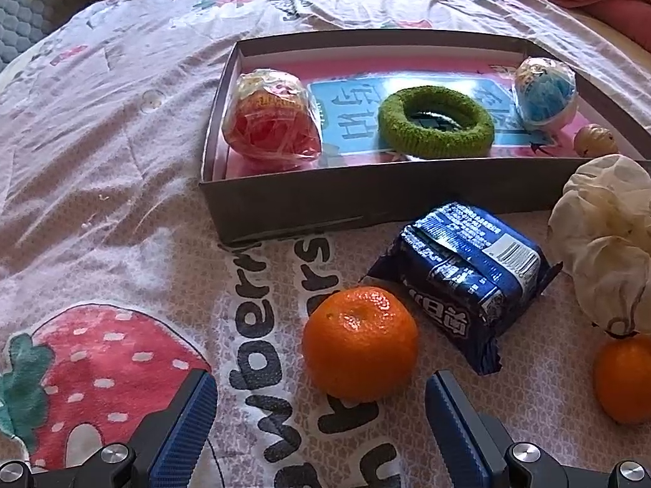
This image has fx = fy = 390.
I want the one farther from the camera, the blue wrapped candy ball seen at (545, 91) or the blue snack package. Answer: I'd go with the blue wrapped candy ball.
